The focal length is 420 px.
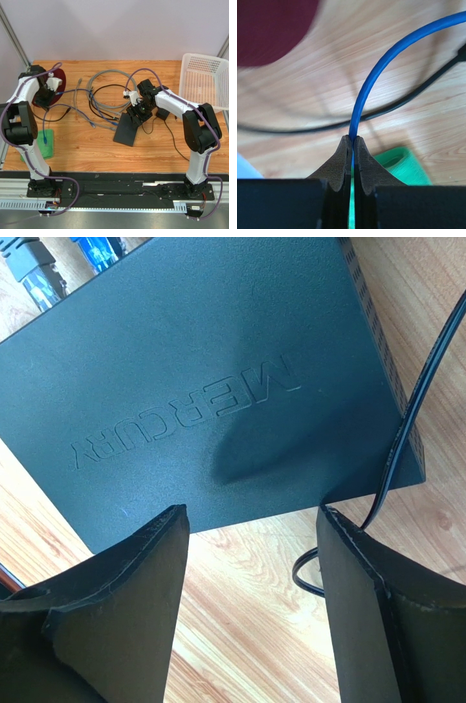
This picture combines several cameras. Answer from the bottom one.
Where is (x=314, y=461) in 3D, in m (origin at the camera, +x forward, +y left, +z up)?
(0.137, -0.027, 0.003)

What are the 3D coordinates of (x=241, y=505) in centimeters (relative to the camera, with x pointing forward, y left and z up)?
(15.7, -0.3, -1.3)

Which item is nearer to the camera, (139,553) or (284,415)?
(139,553)

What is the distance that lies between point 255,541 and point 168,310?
0.379ft

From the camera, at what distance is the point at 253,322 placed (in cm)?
12.1

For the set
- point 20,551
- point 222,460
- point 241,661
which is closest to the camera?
point 222,460

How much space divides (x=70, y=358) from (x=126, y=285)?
0.121 feet

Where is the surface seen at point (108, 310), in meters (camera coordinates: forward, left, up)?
(0.135, 0.039, 0.051)

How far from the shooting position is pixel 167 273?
0.123 meters

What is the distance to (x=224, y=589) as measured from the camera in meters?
0.227

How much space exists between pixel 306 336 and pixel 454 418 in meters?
0.064

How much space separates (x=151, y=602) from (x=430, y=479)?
11.3cm

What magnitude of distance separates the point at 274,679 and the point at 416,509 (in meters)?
0.150

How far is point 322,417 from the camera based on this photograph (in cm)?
12.8

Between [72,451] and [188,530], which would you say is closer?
[188,530]

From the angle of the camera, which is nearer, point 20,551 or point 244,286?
point 244,286

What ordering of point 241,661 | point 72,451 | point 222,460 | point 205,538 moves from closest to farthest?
1. point 222,460
2. point 72,451
3. point 205,538
4. point 241,661

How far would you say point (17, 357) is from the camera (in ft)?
0.515

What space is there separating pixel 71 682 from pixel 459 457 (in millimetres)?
140

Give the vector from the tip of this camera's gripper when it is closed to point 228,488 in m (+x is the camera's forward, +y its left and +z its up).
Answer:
(0.006, 0.008, 0.010)

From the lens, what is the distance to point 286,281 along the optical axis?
112 millimetres

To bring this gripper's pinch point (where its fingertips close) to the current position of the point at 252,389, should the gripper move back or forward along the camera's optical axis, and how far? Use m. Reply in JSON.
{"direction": "back", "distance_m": 0.018}

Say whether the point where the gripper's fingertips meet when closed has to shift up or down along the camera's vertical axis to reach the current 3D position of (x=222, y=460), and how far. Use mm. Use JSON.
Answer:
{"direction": "up", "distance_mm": 20}

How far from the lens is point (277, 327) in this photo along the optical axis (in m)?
0.119

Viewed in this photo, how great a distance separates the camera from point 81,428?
16.5 centimetres

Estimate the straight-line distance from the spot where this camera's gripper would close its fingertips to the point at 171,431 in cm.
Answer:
4.2

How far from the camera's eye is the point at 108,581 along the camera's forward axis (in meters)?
0.084
